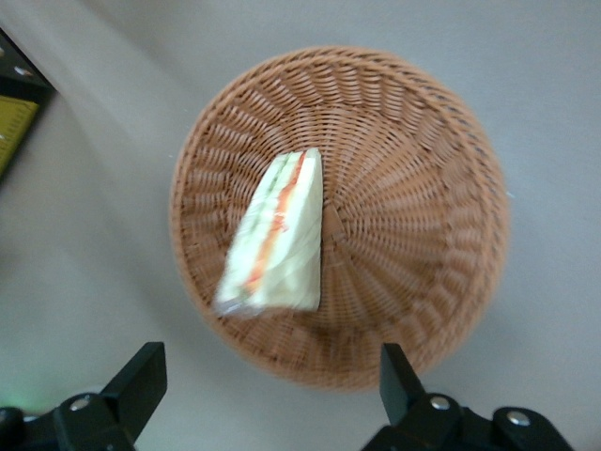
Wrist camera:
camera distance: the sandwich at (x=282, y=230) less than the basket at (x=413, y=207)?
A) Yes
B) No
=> A) Yes
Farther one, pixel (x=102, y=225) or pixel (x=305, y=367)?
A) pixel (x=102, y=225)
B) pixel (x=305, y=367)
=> A) pixel (x=102, y=225)
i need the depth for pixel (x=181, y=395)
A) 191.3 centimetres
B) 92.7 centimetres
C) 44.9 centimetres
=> C) 44.9 centimetres
